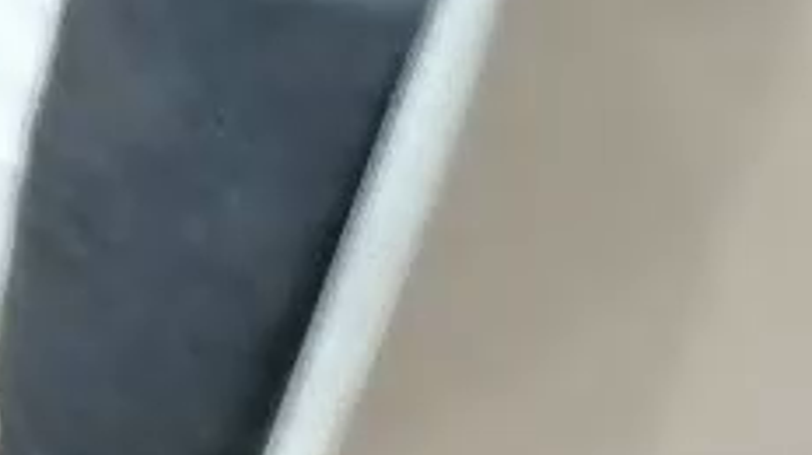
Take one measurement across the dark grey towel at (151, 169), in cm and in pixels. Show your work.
Real size ≈ 6.6 cm
Opposite edges: (37, 128), (336, 238)
Apparent size = sqrt((336 - 37)^2 + (238 - 128)^2) = 319 px
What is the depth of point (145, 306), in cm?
25.6
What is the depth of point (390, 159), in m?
0.248
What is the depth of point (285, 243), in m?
0.254
